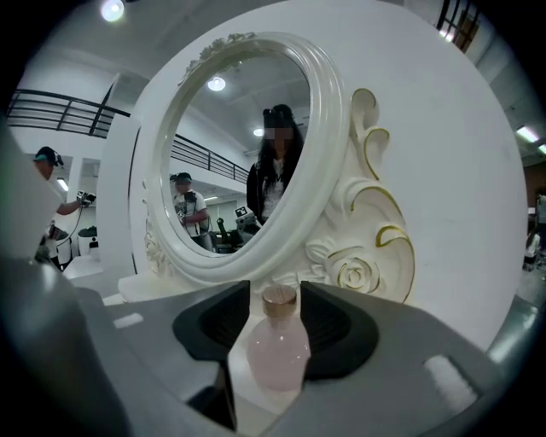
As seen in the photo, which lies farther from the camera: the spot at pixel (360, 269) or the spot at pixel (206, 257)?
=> Probably the spot at pixel (206, 257).
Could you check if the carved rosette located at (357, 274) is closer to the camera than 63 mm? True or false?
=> False.
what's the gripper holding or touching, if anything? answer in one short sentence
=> it has a pinkish bottle with a copper-coloured cap between its jaws, though it's hard to tell if it's actually gripping it.
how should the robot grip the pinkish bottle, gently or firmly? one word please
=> gently
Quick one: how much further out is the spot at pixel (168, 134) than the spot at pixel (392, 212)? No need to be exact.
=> 208 mm, approximately.
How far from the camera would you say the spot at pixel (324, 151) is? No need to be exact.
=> Close to 128 mm.
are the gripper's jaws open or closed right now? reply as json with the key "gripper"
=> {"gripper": "open"}
